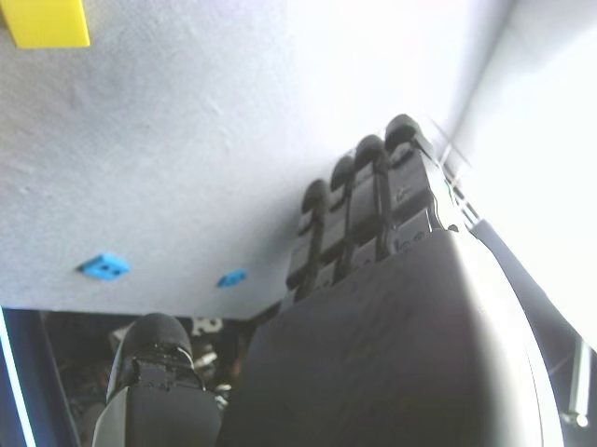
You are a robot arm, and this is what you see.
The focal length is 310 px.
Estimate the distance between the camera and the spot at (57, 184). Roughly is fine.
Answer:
about 21 cm
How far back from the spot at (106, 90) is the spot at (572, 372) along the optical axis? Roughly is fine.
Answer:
about 40 cm
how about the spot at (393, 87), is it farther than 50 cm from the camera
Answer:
no
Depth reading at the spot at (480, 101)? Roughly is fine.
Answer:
about 47 cm
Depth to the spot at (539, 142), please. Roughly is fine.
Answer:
about 43 cm
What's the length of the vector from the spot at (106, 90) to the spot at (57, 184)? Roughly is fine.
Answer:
about 8 cm
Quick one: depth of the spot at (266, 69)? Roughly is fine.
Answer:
about 23 cm
